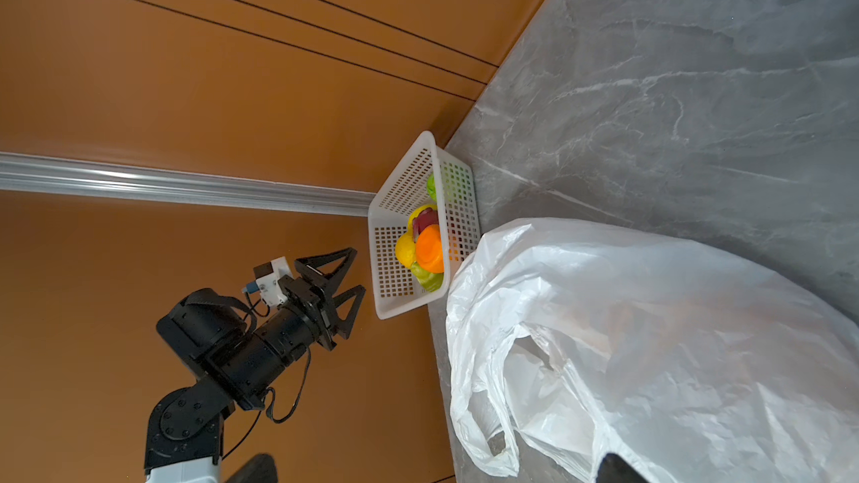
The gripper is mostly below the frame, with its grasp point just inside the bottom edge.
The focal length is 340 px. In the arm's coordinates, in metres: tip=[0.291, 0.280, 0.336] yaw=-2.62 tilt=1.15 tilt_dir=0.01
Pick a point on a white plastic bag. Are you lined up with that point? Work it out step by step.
White plastic bag: pixel (704, 372)
Spot straight below the gripper: (761, 371)
Gap right in the image ≈ -0.018 m
Gap up in the image ≈ -0.002 m
Image right, in the arm's axes = (cos(yaw), sin(yaw)) = (cos(-2.62), sin(-2.62)) = (-0.867, -0.498)
Image up, in the arm's axes = (-sin(yaw), cos(yaw)) = (0.498, -0.867)
Move = gap right * image right + gap up * image up = -0.018 * (-0.867, -0.498) + (-0.002) * (0.498, -0.867) = (0.015, 0.011) m
Target = tip + move = (0.291, 0.280) + (0.015, 0.011) = (0.306, 0.291) m
Distance to move = sqrt(0.015^2 + 0.011^2) = 0.019 m
Lined up (within 0.02 m)? 0.019 < 0.02, so yes
